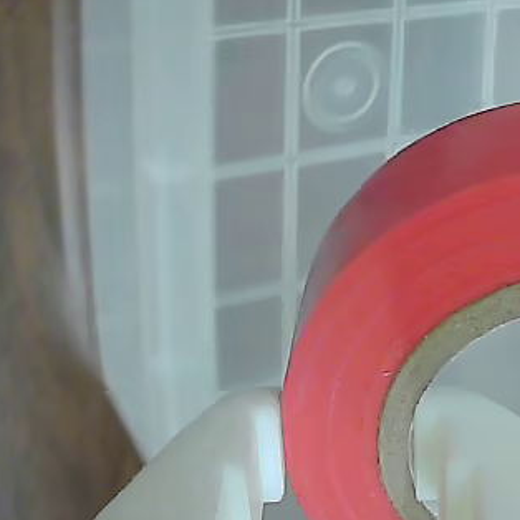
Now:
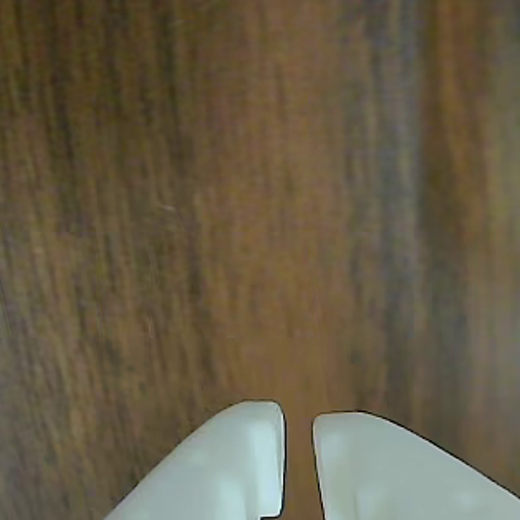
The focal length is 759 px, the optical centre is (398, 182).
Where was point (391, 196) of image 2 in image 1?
out of view
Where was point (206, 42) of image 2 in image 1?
out of view
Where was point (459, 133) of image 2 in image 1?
out of view
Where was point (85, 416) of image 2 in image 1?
out of view
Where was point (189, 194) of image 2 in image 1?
out of view
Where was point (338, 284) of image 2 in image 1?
out of view
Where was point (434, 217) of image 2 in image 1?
out of view
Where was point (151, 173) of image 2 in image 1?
out of view
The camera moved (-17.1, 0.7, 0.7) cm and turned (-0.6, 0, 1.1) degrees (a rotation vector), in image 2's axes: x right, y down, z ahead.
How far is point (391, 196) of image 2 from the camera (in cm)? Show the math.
Same point in image 1: out of view, so can't triangulate
Depth by eye: about 13.7 cm
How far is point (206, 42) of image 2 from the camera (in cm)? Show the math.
Same point in image 1: out of view, so can't triangulate
Depth by eye: about 10.8 cm
